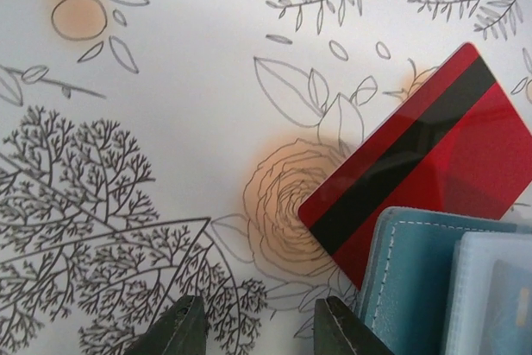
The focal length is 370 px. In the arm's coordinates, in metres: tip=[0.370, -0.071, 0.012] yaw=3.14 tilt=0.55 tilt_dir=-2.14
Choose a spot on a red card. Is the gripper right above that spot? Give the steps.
Red card: at (452, 157)
Where the gripper would land: (252, 307)
Offset right in the picture ≈ 0.069 m
Offset up in the picture ≈ 0.042 m
Picture right, in the arm's axes = (cos(yaw), sin(yaw)) = (cos(3.14), sin(3.14)) = (-1.000, 0.002)
Picture up, in the arm's axes = (-sin(yaw), cos(yaw)) = (-0.002, -1.000)
Move = offset right * picture right + offset up * picture up = 0.069 * (-1.000, 0.002) + 0.042 * (-0.002, -1.000) = (-0.069, -0.042) m
New position = tip + move = (0.370, -0.071) + (-0.069, -0.042) = (0.301, -0.113) m
Length of the move = sqrt((-0.069)^2 + (-0.042)^2) = 0.081 m
Lined up (within 0.02 m)? 0.081 >= 0.02, so no
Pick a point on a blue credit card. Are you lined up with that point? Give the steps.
Blue credit card: at (517, 288)
Where the gripper would land: (252, 307)
Offset right in the picture ≈ 0.071 m
Offset up in the picture ≈ 0.004 m
Picture right, in the arm's axes = (cos(yaw), sin(yaw)) = (cos(3.14), sin(3.14)) = (-1.000, 0.002)
Picture up, in the arm's axes = (-sin(yaw), cos(yaw)) = (-0.002, -1.000)
Move = offset right * picture right + offset up * picture up = 0.071 * (-1.000, 0.002) + 0.004 * (-0.002, -1.000) = (-0.071, -0.004) m
New position = tip + move = (0.370, -0.071) + (-0.071, -0.004) = (0.299, -0.075) m
Length of the move = sqrt((-0.071)^2 + (-0.004)^2) = 0.071 m
Lined up (within 0.02 m)? 0.071 >= 0.02, so no
